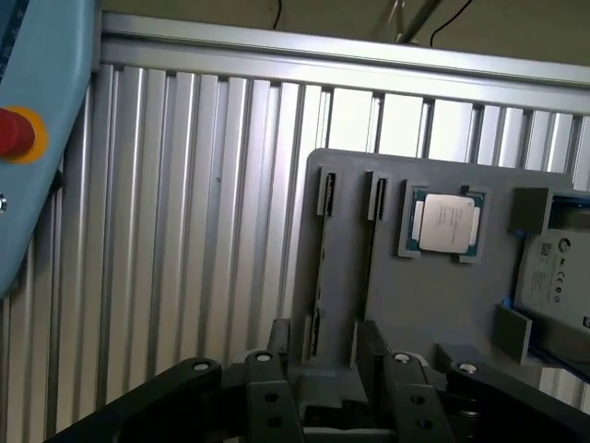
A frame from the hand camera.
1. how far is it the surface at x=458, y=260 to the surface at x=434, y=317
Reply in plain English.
The Euclidean distance from the surface at x=458, y=260 to the surface at x=434, y=317 measures 0.049 metres.
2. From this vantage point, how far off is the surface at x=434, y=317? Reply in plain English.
The distance between the lens and the surface at x=434, y=317 is 0.287 metres.
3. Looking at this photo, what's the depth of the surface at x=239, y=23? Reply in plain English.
The surface at x=239, y=23 sits 1.065 metres from the camera.
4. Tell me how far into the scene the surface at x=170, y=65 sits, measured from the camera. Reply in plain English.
The distance from the camera to the surface at x=170, y=65 comes out to 0.273 metres.
